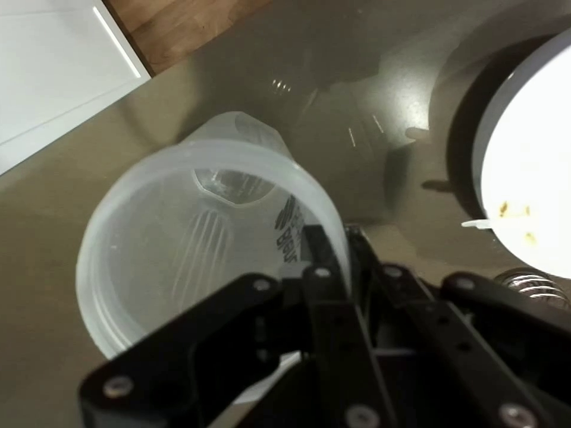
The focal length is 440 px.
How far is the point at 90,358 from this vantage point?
45.6 cm

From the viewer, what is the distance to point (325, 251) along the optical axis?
0.480 feet

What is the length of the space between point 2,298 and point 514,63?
492 millimetres

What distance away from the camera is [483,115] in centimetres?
29.2

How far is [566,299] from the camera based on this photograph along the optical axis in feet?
1.22

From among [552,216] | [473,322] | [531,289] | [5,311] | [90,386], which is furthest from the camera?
[5,311]

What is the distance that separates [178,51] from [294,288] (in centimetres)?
120.0

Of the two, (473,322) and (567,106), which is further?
(567,106)

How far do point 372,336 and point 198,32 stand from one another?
1.19 meters

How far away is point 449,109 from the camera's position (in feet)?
1.05

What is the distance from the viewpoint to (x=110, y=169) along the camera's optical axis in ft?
1.16

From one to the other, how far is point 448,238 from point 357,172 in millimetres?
95

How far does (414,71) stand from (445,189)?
0.309ft

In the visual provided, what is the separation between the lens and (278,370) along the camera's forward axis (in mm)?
138

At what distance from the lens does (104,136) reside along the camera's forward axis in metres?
0.34

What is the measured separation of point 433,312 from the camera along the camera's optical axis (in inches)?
4.07

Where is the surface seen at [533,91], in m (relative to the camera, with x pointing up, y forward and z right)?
(0.066, 0.247, 0.134)

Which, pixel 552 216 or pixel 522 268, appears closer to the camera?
pixel 552 216

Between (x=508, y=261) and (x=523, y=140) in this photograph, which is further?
(x=508, y=261)

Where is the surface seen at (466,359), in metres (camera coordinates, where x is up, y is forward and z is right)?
(-0.028, 0.087, 0.035)

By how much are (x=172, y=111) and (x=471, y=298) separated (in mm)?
269

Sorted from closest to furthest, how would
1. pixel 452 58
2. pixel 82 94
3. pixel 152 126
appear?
1. pixel 452 58
2. pixel 152 126
3. pixel 82 94

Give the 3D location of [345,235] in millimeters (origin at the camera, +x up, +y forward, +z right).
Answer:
(-8, 166, 22)
